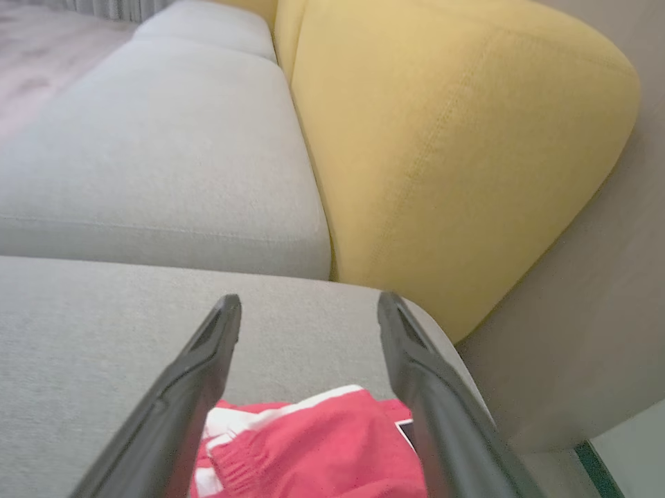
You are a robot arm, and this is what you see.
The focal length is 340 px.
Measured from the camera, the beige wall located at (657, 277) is 450 mm away.
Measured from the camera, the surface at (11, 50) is 1747 mm away.
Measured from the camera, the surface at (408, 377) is 80 mm away.
